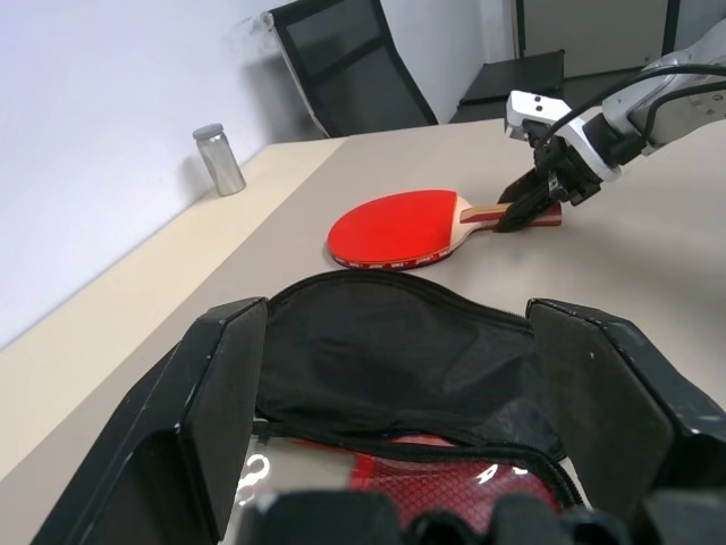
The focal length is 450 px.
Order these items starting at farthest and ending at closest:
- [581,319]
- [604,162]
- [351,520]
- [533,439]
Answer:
[604,162]
[533,439]
[581,319]
[351,520]

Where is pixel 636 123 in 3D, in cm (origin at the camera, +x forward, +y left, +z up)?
(35.7, -21.3, 11.8)

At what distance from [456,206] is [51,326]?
22.42 inches

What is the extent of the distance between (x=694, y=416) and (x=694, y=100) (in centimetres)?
34.7

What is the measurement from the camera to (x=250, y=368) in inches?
3.51

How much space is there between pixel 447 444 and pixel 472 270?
7.93 inches

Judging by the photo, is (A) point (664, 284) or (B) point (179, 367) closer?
(B) point (179, 367)

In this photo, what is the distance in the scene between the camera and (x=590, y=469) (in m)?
0.078

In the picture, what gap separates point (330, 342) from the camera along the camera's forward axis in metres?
0.403

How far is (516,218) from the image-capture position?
0.462m

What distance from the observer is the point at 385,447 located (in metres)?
0.291

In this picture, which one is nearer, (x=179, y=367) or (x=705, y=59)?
(x=179, y=367)

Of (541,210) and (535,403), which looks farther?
(541,210)

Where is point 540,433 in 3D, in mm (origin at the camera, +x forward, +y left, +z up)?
(275, -105, -99)

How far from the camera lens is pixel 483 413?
0.971ft

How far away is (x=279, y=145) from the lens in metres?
1.062

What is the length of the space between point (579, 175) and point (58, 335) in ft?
2.129

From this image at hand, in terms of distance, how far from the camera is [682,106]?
327 millimetres

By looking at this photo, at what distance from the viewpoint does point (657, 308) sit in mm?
336

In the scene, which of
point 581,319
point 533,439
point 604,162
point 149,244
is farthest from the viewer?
point 149,244

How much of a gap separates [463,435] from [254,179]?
28.30 inches

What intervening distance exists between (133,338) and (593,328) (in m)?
0.548

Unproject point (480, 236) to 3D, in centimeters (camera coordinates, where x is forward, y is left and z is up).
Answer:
(48.7, -12.1, 3.8)
